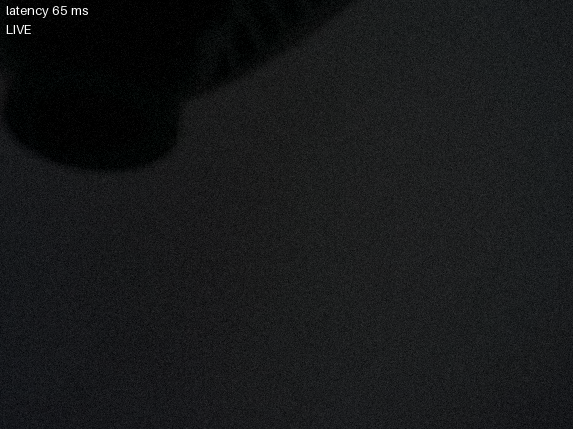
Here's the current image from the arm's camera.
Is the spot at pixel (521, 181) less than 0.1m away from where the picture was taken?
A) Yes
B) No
B
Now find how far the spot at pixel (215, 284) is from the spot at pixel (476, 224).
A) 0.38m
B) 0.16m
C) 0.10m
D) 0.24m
B
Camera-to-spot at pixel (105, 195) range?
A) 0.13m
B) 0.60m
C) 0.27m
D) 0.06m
C
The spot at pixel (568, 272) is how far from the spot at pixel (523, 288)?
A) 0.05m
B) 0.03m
B
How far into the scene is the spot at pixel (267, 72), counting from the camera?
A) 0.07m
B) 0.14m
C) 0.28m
C
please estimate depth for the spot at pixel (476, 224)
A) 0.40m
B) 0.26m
B
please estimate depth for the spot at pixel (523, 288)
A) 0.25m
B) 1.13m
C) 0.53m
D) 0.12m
A
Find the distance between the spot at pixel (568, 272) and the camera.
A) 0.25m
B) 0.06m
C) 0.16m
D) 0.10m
A
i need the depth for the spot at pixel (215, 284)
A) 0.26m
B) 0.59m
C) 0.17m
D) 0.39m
A
